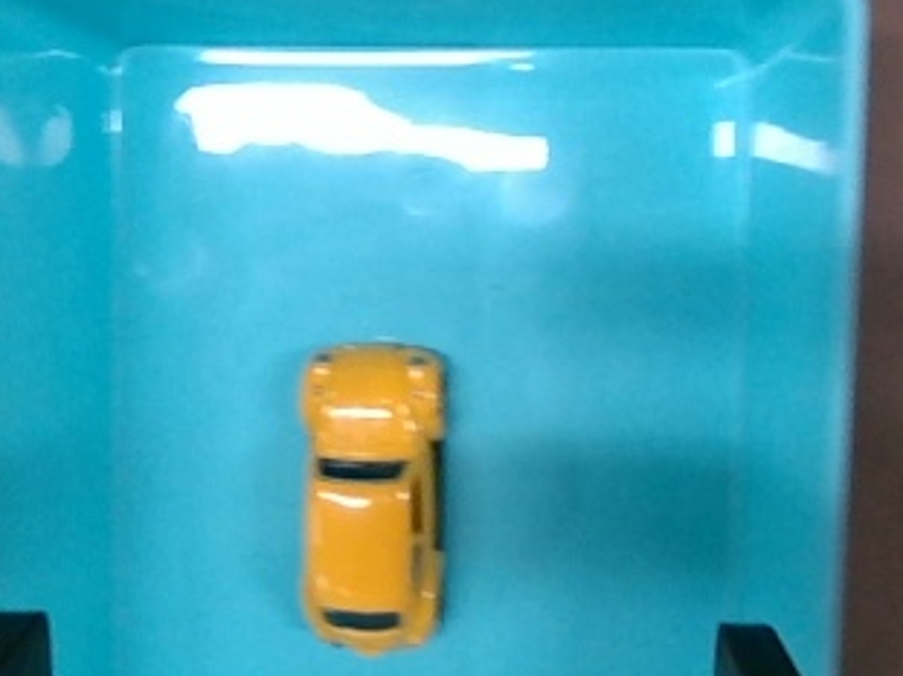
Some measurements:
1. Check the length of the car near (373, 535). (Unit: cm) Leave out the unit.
10.4
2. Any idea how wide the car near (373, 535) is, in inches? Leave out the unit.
1.7
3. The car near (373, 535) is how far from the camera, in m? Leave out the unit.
0.361
